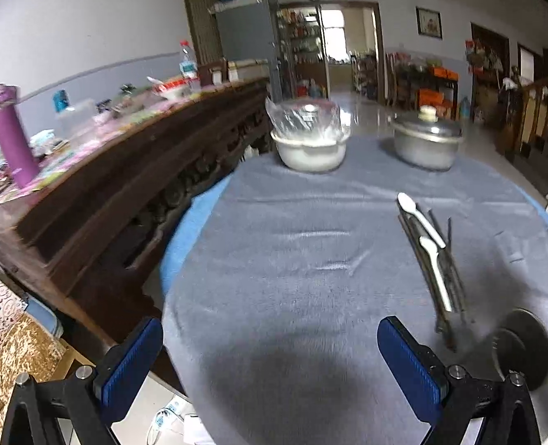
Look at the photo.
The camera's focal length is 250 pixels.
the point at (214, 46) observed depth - 236 cm
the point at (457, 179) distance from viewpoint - 50 cm
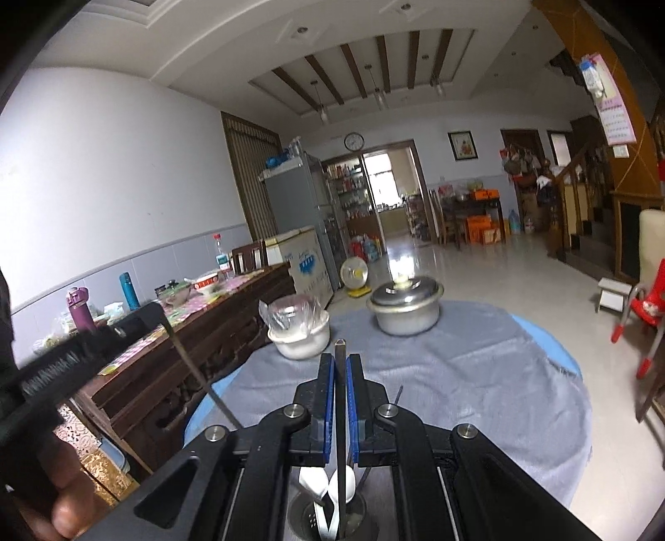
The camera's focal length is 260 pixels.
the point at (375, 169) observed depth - 461 cm
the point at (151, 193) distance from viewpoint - 142 cm
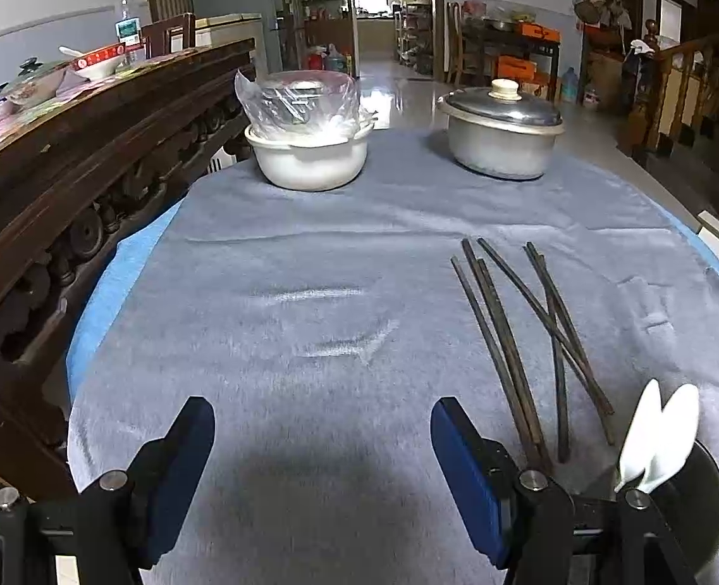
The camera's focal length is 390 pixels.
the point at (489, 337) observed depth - 32 cm
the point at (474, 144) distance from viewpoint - 54 cm
